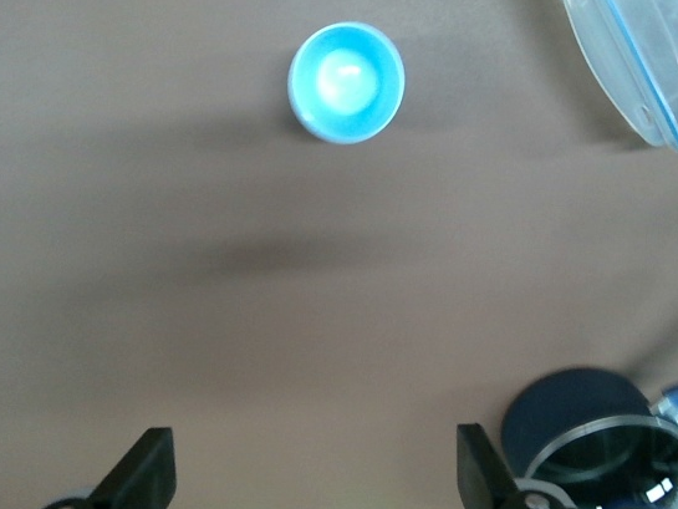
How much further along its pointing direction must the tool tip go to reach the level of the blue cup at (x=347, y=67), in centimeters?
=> Approximately 24.5 cm
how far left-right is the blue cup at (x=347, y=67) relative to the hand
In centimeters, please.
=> Right 1.2 cm
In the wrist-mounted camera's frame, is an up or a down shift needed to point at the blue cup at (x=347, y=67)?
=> Up
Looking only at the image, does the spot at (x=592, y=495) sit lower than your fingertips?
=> Yes
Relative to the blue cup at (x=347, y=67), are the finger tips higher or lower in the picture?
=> Lower
